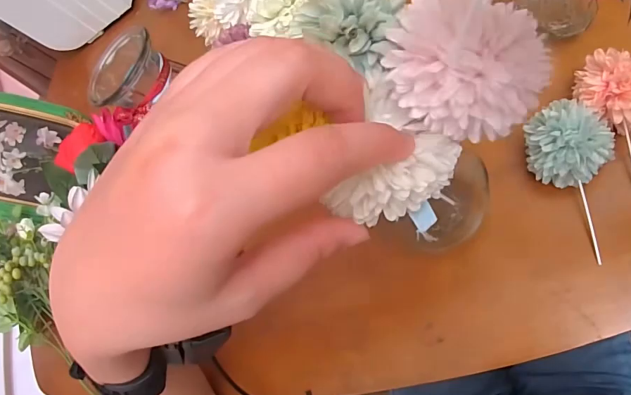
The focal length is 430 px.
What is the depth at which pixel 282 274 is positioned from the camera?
154 millimetres

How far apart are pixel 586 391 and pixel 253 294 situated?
0.492 meters

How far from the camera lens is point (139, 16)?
0.622m

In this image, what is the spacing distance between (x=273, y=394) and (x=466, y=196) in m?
0.222

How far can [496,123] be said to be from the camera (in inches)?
5.52

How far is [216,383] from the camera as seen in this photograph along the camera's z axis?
1.128 ft

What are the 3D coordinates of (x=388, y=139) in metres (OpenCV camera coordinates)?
(0.024, -0.020, 0.144)

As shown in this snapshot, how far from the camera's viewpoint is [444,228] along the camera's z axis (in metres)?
0.305

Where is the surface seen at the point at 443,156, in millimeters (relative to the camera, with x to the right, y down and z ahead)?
(48, -16, 158)

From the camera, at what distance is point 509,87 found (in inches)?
5.26

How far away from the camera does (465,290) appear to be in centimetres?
29.2

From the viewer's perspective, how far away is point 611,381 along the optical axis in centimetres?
41.0

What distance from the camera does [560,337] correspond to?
253 mm

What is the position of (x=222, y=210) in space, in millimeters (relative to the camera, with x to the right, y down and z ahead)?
(-26, 3, 118)
